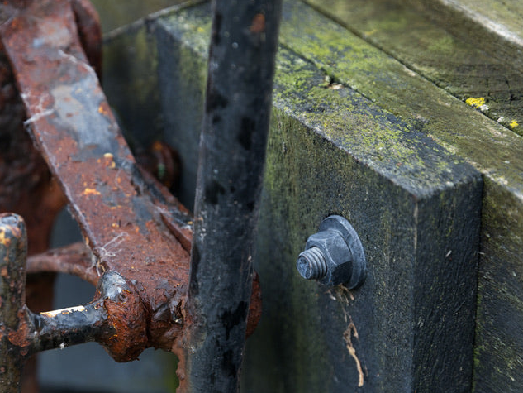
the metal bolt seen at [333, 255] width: 30 mm
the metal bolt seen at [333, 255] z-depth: 659 mm
